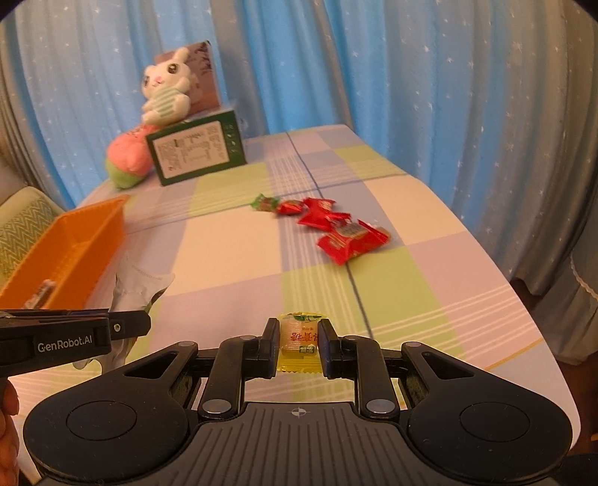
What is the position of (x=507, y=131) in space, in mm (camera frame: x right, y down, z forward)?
(720, -436, 688)

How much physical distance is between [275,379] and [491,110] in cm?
98.9

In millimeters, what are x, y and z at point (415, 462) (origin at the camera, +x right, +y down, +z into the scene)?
(22, 38, 38)

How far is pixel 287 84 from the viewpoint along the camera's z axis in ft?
2.555

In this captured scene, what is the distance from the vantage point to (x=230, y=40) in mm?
593

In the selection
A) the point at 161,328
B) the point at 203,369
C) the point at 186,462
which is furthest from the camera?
the point at 161,328

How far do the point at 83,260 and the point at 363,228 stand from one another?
0.369m

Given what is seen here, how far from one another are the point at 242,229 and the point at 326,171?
0.207 metres

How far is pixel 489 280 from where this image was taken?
256 millimetres

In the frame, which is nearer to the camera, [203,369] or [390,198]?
[203,369]

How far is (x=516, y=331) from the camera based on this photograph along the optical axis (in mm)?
202

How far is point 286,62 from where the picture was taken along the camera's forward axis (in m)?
0.727

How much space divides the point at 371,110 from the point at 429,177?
299 millimetres

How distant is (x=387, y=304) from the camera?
10.29 inches

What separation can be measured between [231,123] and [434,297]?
500mm

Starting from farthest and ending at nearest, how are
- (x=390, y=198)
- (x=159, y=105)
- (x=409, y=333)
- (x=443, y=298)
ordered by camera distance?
(x=159, y=105) > (x=390, y=198) > (x=443, y=298) > (x=409, y=333)

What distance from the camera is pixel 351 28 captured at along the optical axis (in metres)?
0.592

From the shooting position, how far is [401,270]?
292 millimetres

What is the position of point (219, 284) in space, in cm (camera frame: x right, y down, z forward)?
(-9.2, 3.0, 31.7)

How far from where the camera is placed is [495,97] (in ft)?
2.065

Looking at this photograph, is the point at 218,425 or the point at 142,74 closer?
the point at 218,425

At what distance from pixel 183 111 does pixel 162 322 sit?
460 millimetres

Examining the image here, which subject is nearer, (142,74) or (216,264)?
(216,264)
